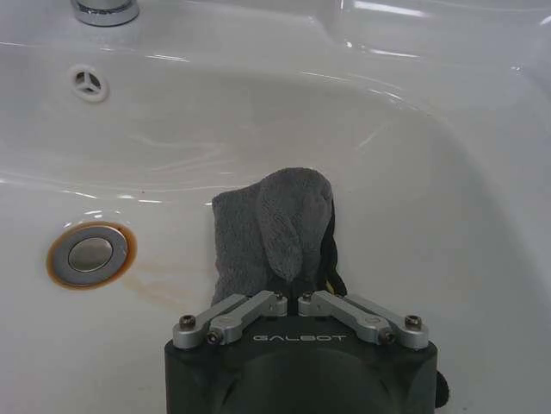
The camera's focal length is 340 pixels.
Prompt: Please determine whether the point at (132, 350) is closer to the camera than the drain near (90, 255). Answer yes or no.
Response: yes

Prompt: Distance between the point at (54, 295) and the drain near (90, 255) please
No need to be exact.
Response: It's about 4 cm.

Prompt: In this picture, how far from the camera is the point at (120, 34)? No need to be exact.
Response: It's 25 cm away.

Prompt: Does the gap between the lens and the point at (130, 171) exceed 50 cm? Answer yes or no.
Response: no

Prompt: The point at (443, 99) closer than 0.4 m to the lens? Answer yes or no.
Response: yes

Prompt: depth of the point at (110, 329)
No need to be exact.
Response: The depth is 24 cm.

